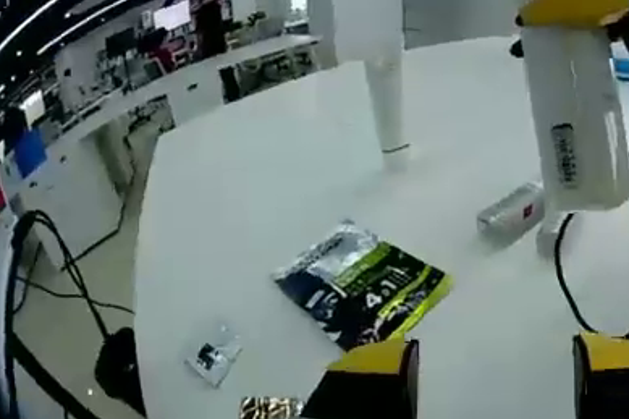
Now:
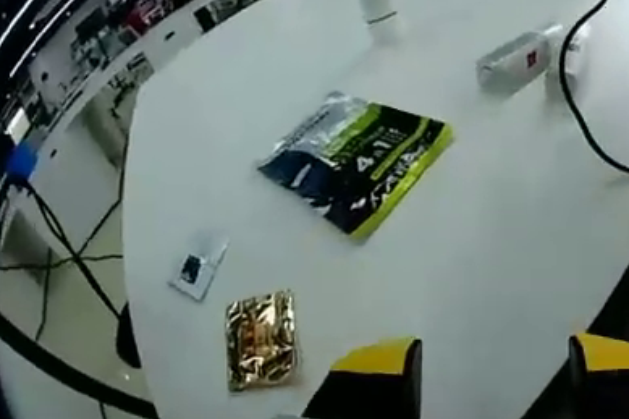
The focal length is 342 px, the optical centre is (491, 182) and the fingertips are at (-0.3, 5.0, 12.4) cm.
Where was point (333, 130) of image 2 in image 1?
[346, 260]
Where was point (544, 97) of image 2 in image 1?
[535, 252]
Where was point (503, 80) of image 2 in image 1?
[499, 234]
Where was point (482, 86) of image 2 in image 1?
[481, 234]
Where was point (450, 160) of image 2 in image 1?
[448, 306]
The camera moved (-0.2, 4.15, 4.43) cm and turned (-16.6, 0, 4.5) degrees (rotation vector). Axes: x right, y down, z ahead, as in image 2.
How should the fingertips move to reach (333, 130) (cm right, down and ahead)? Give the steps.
Same point in image 1: (346, 260)
Lens distortion: too large to triangulate
Depth by eye ≈ 28.2 cm
Right of the camera ≈ -14.1 cm
Down from the camera ≈ -4.7 cm
Offset = (right, down, depth) − fingertips = (-14.1, -4.7, 28.2) − (-0.3, 5.0, 12.4) = (-13.8, -9.7, 15.8) cm
Would the fingertips close on that exact spot? no
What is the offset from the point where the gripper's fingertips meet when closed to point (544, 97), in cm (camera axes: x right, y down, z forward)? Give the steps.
Same point in image 1: (535, 252)
Lens distortion: too large to triangulate
Depth by eye ≈ 29.8 cm
Right of the camera ≈ 4.7 cm
Down from the camera ≈ -7.6 cm
Offset = (right, down, depth) − fingertips = (4.7, -7.6, 29.8) − (-0.3, 5.0, 12.4) = (5.0, -12.6, 17.4) cm
Would the fingertips close on that exact spot? no
